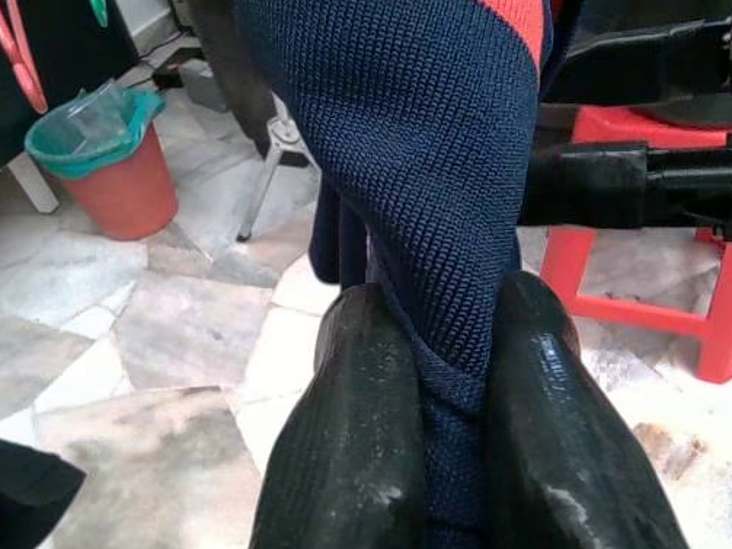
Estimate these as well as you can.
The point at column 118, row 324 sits 45.3 inches from the camera.
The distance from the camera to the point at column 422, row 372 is 2.8 inches.
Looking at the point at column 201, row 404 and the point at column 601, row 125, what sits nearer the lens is the point at column 601, row 125.
